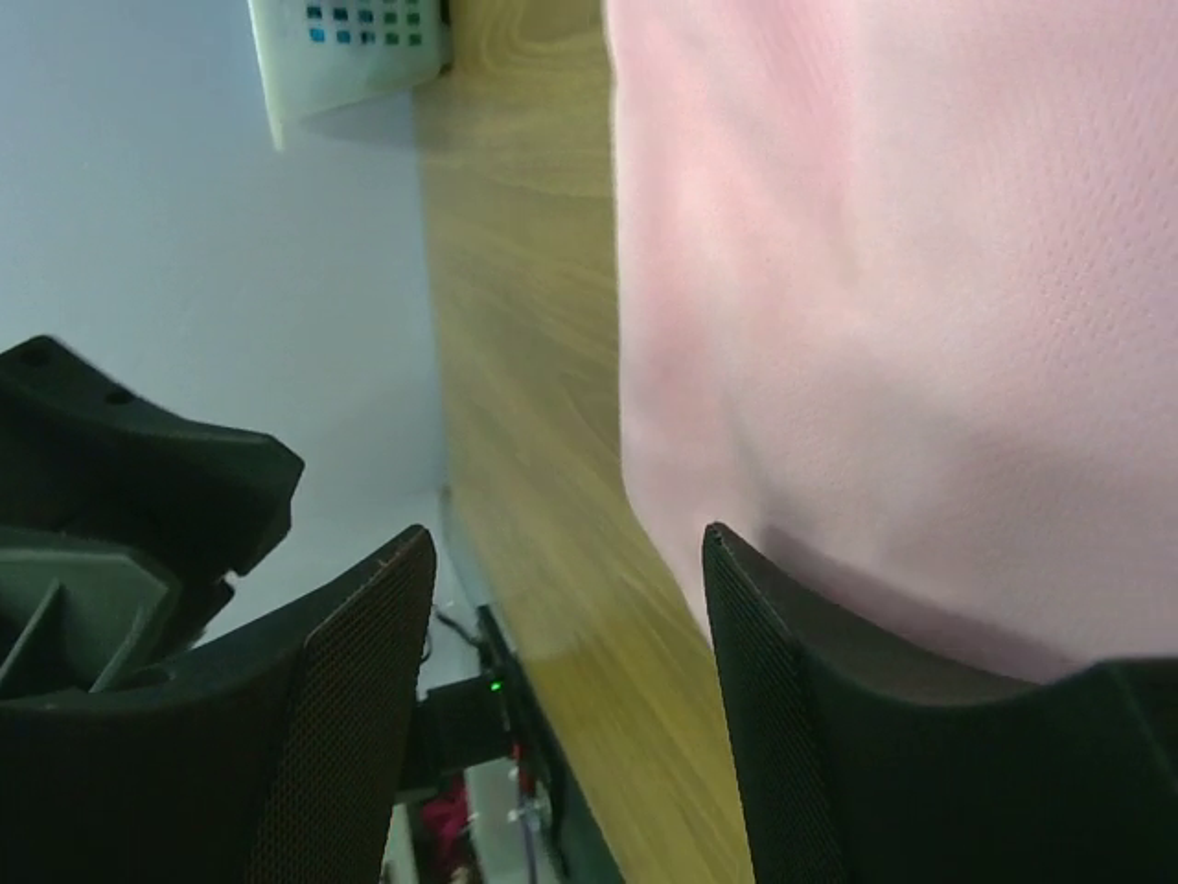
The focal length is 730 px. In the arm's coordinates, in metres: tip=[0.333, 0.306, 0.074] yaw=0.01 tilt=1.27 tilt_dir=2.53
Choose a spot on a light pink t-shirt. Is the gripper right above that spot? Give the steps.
Light pink t-shirt: at (897, 210)
Spot straight below the gripper: (732, 513)
Error right in the image ≈ 0.045 m
Error up in the image ≈ 0.064 m
Image right, in the arm's axes = (cos(yaw), sin(yaw)) = (cos(0.01), sin(0.01)) = (1.000, 0.010)
Image up, in the arm's axes = (-sin(yaw), cos(yaw)) = (-0.010, 1.000)
Move = error right × image right + error up × image up = 0.045 × (1.000, 0.010) + 0.064 × (-0.010, 1.000) = (0.044, 0.064) m
New position = tip + move = (0.333, 0.306) + (0.044, 0.064) = (0.377, 0.370) m
Distance to move = √(0.044² + 0.064²) = 0.078 m
Lined up (within 0.02 m)? 0.078 ≥ 0.02, so no
